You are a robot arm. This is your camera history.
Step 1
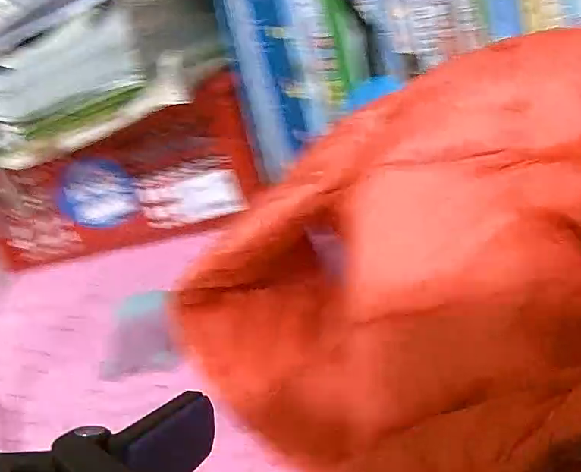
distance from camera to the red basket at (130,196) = 21 inches
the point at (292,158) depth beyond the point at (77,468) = 16 inches
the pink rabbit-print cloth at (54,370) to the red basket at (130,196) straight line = 8 inches
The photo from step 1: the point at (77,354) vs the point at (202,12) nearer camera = the point at (77,354)
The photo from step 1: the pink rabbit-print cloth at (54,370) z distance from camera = 16 inches
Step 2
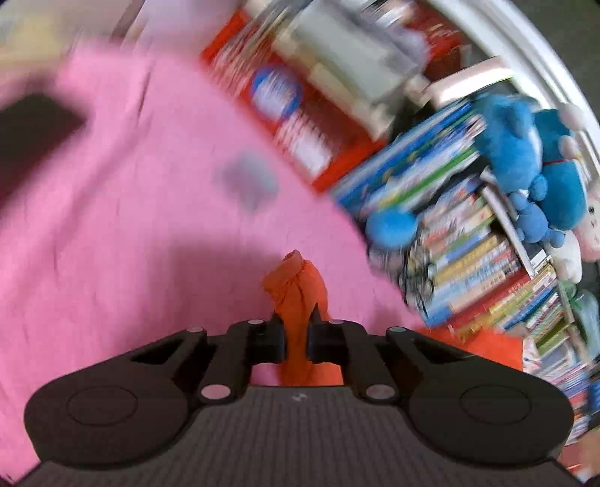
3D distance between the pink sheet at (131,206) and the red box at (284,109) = 12 inches
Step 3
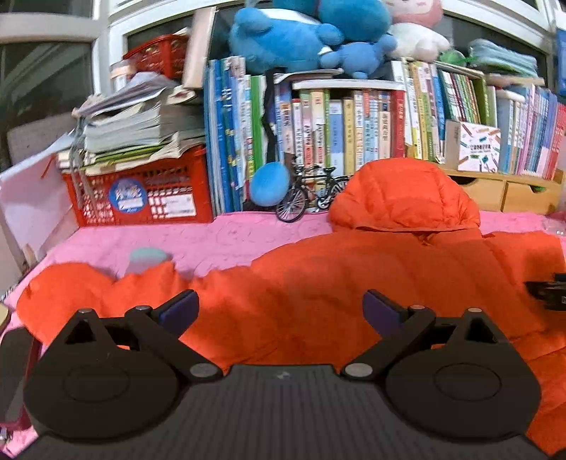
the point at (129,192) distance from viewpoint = 18 inches
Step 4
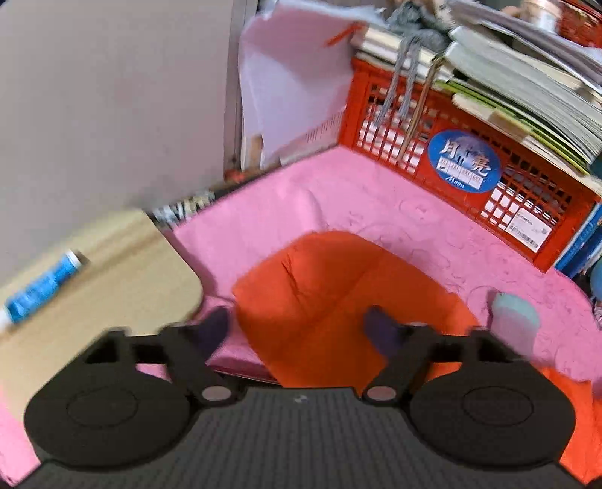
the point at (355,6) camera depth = 10 inches
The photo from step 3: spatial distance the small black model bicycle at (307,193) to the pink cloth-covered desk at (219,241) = 7 inches
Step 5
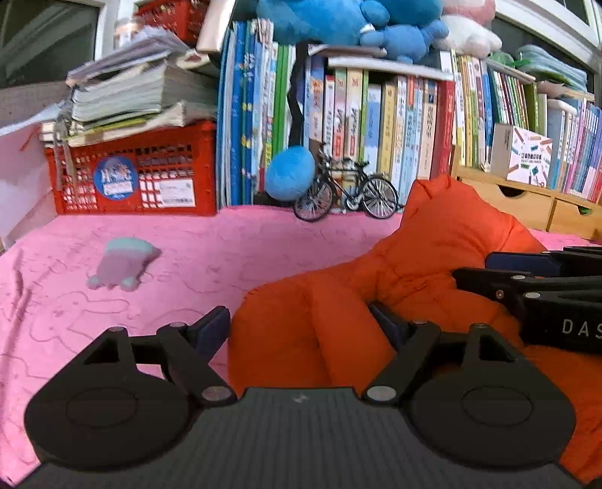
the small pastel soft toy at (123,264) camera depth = 9 inches
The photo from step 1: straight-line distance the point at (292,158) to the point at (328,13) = 5 inches
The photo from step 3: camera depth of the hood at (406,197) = 14 inches
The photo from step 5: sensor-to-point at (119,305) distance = 8 inches
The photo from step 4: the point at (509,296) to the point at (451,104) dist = 9 inches
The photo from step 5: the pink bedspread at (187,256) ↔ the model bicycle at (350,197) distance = 9 inches
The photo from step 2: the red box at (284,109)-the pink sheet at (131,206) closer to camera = the pink sheet
